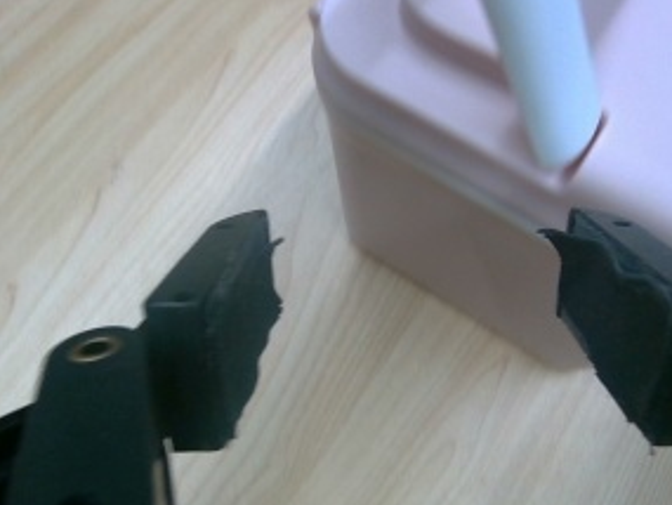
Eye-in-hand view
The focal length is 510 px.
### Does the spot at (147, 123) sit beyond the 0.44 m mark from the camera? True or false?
false

